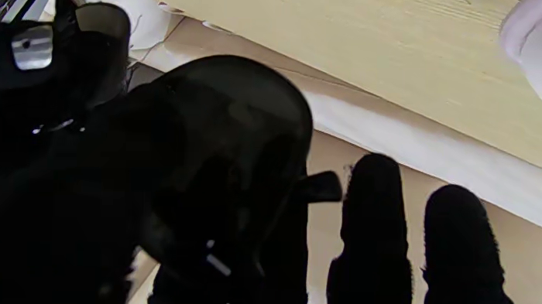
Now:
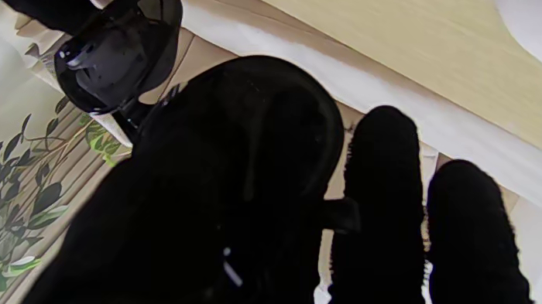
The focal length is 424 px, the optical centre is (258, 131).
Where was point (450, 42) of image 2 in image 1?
[478, 89]
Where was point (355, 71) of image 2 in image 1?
[383, 118]
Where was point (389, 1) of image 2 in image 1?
[411, 54]
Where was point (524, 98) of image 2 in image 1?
out of view
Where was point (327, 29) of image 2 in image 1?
[350, 79]
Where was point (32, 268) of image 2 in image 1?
out of view
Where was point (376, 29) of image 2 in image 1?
[400, 78]
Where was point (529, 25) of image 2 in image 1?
out of view
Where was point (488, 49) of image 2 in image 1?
[520, 95]
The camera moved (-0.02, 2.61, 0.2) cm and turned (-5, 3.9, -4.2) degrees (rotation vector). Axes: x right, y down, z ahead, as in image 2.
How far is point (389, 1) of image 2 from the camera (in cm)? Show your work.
Same point in image 1: (411, 54)
Lens distortion: small
Corrected for the turn = (411, 54) rotated by (5, -3.9, 4.2) degrees = (388, 28)
Parallax in y = 28 - 1 = 27 px
Pixels from centre = 28 - 131 = -103 px
Depth = (focal length · move down - pixels from centre · move ahead) / parallax = (424 · 2.61 - (-103) · 0.2) / 27 = (1106.64 - (-20.6)) / 27 = 1127.24 / 27 = 41.7 cm
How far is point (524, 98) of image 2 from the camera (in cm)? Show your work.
Same point in image 1: out of view, so can't triangulate
Estimated depth ≈ 40.4 cm
